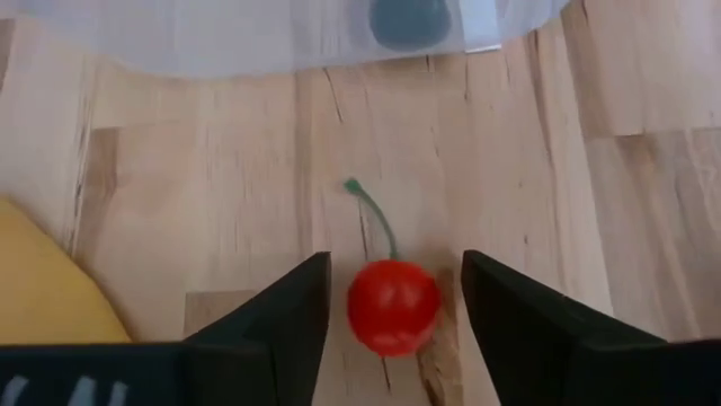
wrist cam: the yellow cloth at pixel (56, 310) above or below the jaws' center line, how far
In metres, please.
Down by 0.019 meters
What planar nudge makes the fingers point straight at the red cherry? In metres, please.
Left by 0.003 meters, down by 0.001 meters
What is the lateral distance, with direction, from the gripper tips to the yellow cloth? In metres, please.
Left by 0.113 meters
